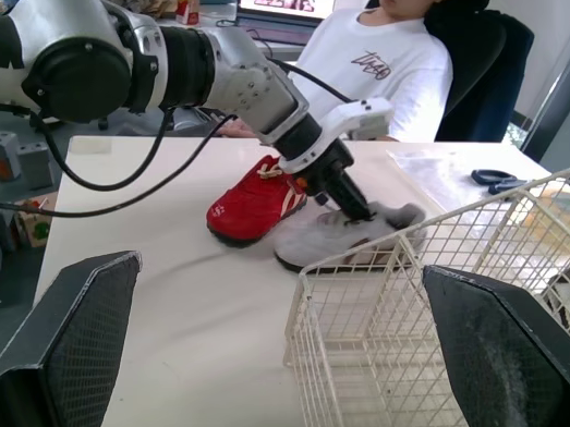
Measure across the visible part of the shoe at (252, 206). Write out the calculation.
Real span: about 6.4 cm
Endpoints: (236, 185), (270, 229)
Apparent span = sqrt((270 - 236)^2 + (229 - 185)^2) = 56 px
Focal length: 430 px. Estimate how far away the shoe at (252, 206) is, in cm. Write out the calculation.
Distance = focal length * real span / apparent span = 430 * 6.4 / 56 = 49.1 cm
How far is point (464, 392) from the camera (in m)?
0.082
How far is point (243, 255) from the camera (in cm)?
45.3
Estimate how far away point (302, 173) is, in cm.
43.4
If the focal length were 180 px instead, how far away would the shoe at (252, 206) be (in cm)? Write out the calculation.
Distance = focal length * real span / apparent span = 180 * 6.4 / 56 = 20.6 cm
